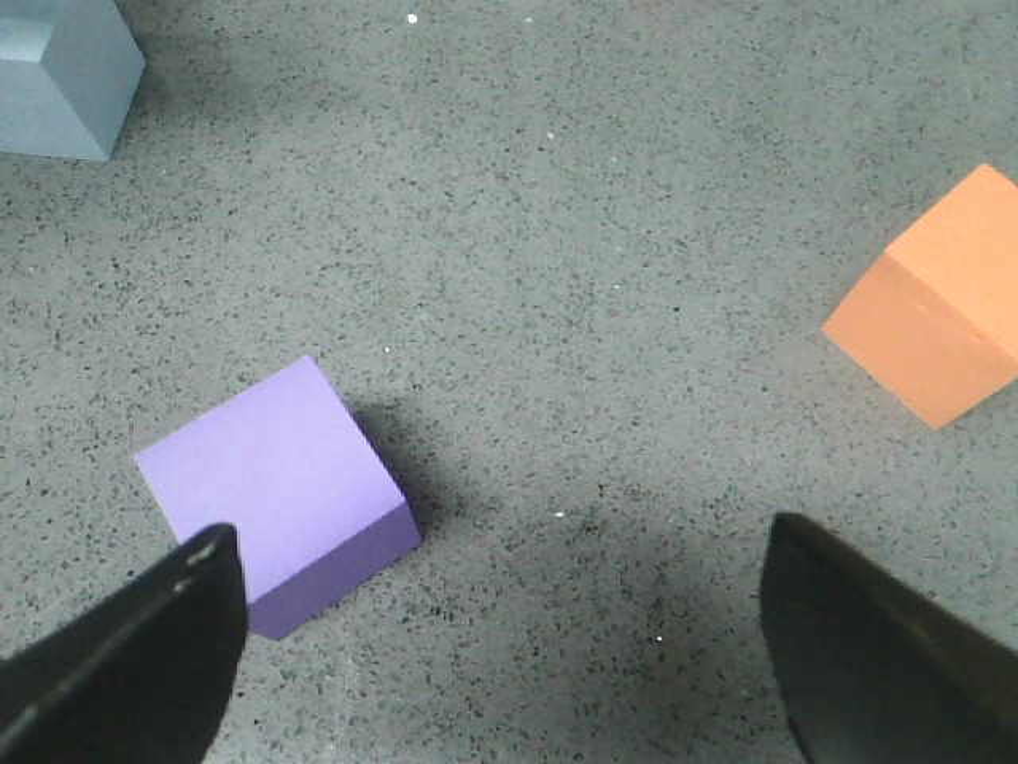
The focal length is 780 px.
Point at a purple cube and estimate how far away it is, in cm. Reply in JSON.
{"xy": [277, 462], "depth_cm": 24.0}
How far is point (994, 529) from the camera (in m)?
0.29
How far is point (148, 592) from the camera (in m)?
0.09
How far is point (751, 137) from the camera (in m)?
0.37
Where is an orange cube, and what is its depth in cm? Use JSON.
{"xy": [928, 319], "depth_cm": 27.8}
